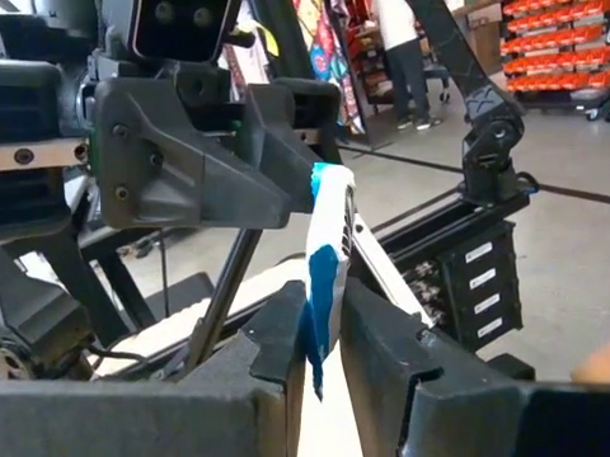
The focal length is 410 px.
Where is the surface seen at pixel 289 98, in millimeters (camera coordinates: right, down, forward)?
(-8, -63, 200)

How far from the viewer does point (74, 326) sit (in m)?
0.430

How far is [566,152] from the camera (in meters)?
2.651

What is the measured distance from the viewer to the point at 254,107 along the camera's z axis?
0.182 m

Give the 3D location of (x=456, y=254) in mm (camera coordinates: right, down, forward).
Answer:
(200, 35, 554)

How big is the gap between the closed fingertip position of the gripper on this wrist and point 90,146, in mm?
110

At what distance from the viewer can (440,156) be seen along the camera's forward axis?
331.4cm

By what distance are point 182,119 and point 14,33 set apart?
12.5 cm

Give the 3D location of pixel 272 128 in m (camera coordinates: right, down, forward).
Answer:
(-0.014, -0.043, 0.178)

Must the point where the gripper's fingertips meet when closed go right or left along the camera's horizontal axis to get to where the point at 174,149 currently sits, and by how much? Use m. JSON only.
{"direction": "left", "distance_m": 0.051}

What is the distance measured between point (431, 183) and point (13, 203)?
117.94 inches

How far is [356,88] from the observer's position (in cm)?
414.3

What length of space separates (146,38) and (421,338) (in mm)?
174

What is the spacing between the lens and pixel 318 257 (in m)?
0.096

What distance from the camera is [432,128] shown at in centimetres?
406.5

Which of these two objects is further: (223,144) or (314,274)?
(223,144)

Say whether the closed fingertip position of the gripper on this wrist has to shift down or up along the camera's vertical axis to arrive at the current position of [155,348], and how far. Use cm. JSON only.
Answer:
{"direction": "down", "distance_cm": 14.1}

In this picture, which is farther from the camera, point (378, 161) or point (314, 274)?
point (378, 161)

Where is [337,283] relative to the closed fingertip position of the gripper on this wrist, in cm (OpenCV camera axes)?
(0.2, -0.7, -1.5)

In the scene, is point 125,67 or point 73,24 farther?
point 73,24

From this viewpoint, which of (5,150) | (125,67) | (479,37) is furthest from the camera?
(479,37)

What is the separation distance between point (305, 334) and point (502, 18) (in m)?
4.253

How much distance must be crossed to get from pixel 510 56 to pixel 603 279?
106.86 inches

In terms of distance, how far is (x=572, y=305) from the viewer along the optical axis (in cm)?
150.5

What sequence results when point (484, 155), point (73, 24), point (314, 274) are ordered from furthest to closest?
point (484, 155) → point (73, 24) → point (314, 274)

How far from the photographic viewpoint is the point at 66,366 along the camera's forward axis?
431mm

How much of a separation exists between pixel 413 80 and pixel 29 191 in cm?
398.5
